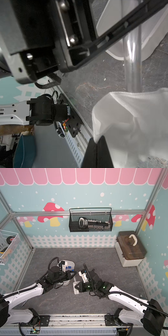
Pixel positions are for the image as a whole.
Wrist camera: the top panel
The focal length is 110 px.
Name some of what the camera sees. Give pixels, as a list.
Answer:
- blue-capped test tube [132,70]

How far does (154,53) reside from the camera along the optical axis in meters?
0.228

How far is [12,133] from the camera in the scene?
0.677 meters

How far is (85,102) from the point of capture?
39.1 centimetres

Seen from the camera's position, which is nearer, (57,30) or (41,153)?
(57,30)

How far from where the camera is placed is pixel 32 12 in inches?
2.73

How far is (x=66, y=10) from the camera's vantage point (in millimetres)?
75

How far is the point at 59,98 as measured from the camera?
534 mm

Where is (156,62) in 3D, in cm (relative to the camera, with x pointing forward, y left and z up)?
(22.2, -15.9, 4.5)

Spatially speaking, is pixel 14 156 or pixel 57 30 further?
pixel 14 156

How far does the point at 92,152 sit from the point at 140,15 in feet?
0.293

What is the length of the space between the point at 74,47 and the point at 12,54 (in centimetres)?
3.8

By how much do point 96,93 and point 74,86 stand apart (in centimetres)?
13.7

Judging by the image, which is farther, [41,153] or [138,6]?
[41,153]

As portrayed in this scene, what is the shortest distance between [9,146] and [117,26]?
1471 millimetres

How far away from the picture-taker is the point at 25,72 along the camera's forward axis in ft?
0.234

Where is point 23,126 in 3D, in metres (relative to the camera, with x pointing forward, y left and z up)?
(0.715, 0.366, -0.248)

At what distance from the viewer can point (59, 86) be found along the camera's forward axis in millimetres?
578
